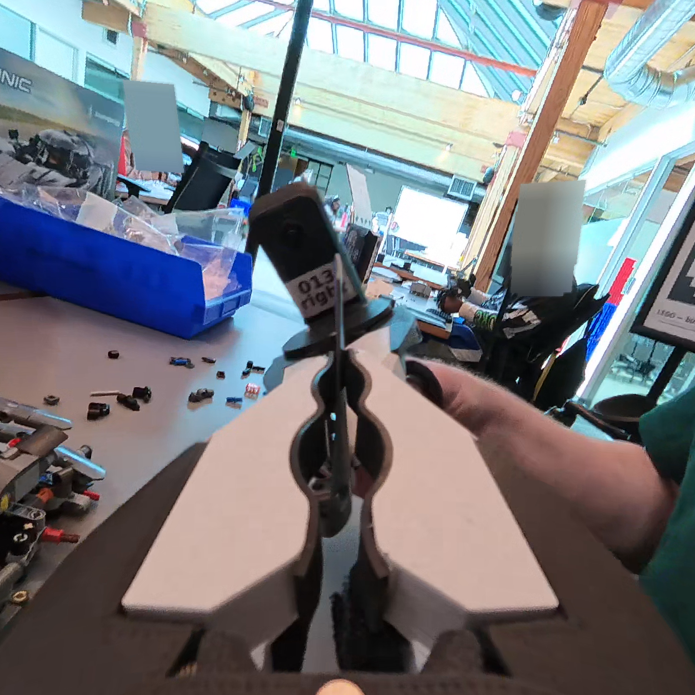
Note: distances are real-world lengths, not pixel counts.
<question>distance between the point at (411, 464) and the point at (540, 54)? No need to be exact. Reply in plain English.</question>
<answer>Close to 627 cm.</answer>
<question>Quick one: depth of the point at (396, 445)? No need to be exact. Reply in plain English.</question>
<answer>Approximately 9 cm.</answer>
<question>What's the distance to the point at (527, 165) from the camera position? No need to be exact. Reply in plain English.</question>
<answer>I'd estimate 388 cm.</answer>
